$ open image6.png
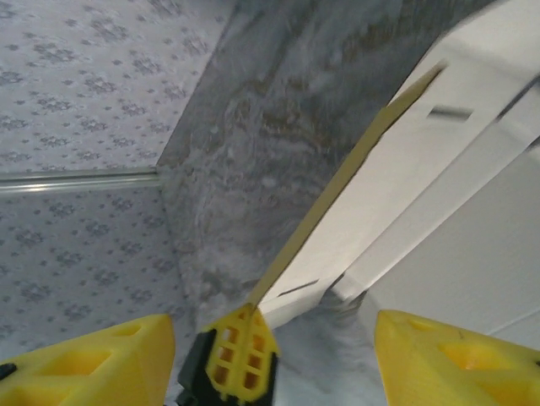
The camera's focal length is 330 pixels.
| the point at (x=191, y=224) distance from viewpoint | 0.712 m |
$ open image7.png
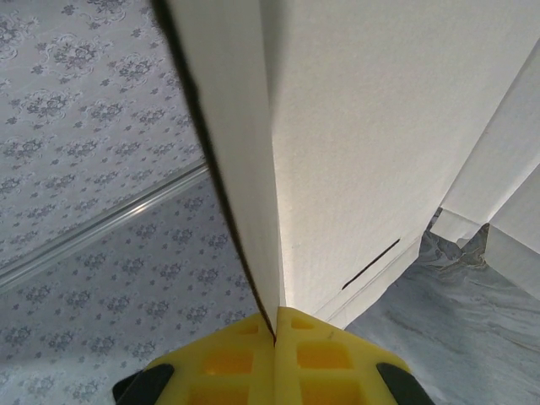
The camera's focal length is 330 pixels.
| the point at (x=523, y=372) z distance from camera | 0.274 m |
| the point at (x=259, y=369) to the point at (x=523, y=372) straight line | 0.321 m |
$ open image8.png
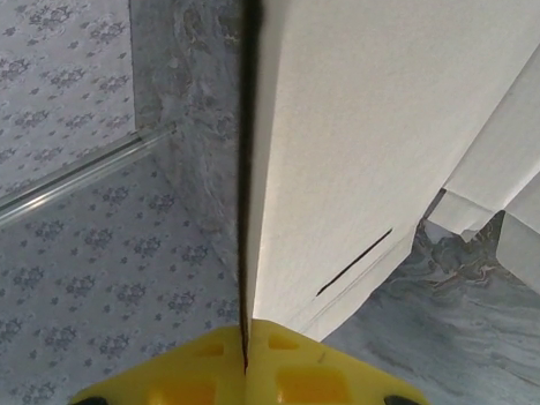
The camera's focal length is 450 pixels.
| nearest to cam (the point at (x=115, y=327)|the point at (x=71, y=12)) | The point at (x=71, y=12) |
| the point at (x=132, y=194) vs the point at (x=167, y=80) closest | The point at (x=167, y=80) |
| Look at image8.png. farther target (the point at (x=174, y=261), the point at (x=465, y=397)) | The point at (x=174, y=261) |
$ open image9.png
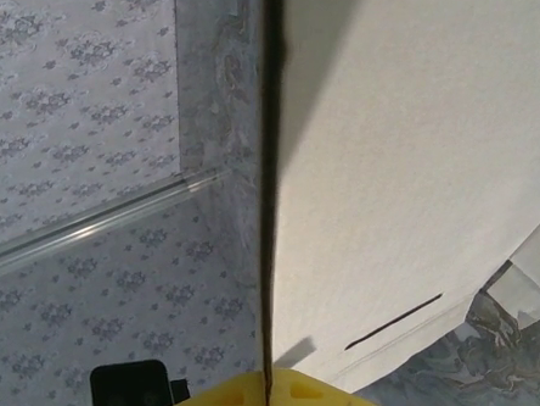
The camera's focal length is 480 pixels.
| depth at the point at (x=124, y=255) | 0.827 m |
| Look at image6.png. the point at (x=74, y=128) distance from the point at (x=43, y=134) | 0.052 m |
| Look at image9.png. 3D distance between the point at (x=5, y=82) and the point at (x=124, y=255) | 0.396 m |
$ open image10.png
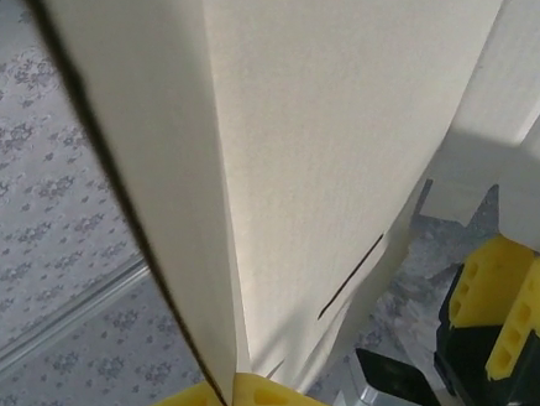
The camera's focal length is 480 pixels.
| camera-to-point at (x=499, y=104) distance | 0.194 m |
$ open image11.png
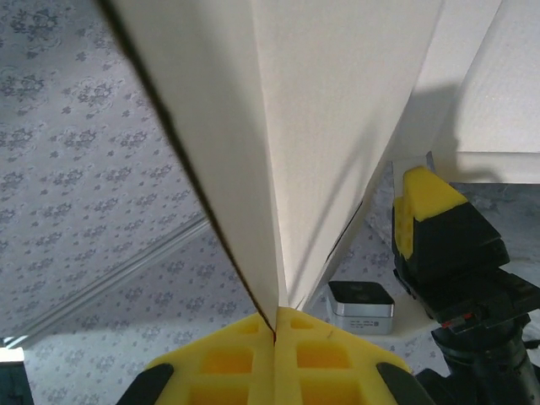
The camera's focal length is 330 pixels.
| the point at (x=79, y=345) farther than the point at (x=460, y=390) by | 0.600 m |
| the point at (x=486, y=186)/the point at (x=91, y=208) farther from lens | The point at (x=91, y=208) |
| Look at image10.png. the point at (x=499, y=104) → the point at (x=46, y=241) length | 0.645 m |
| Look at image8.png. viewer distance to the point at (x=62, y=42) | 0.529 m |
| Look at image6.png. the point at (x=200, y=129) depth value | 0.628 m |
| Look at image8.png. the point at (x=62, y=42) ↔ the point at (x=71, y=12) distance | 0.047 m |
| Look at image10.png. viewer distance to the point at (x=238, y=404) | 0.078 m |
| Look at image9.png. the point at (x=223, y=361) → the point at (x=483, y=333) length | 0.584 m |
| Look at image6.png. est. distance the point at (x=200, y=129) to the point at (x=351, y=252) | 0.424 m |
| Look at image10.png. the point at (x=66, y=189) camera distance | 0.627 m |
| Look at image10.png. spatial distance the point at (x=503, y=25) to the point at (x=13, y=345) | 0.898 m |
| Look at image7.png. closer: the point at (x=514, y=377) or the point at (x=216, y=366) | The point at (x=216, y=366) |
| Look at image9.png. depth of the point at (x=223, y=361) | 0.777 m |
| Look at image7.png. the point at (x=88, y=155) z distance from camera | 0.578 m |
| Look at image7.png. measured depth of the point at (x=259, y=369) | 0.062 m |
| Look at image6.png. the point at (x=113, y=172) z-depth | 0.811 m |
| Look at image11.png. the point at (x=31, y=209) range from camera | 0.578 m |
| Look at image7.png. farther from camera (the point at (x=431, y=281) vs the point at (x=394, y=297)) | The point at (x=394, y=297) |
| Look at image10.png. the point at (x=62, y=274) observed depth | 0.768 m |
